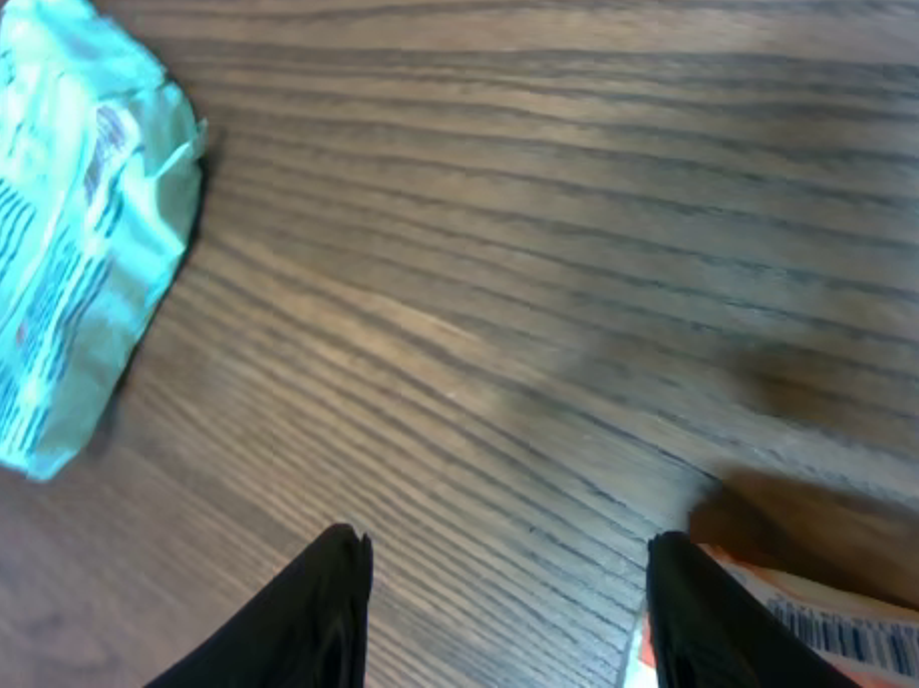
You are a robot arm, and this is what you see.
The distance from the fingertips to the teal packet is 6 in.
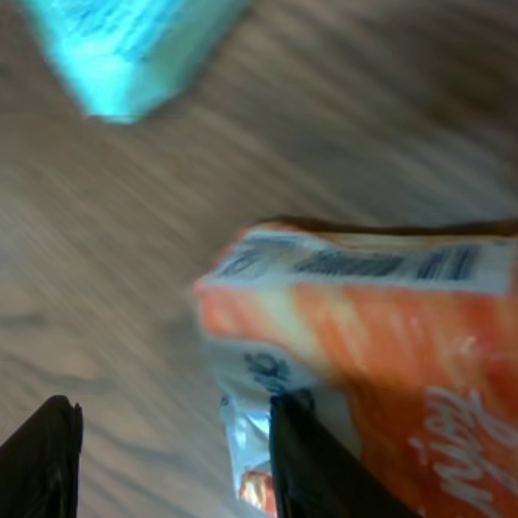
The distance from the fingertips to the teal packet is 3 in.
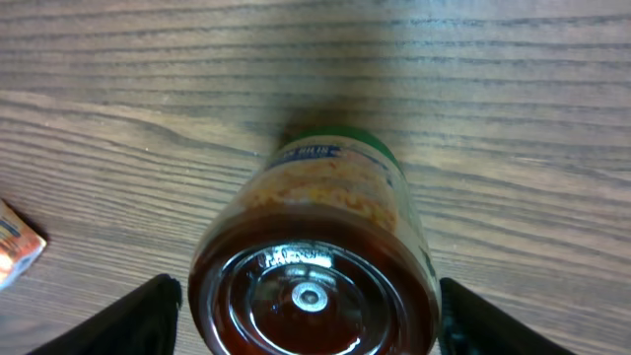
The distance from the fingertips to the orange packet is 7 in.
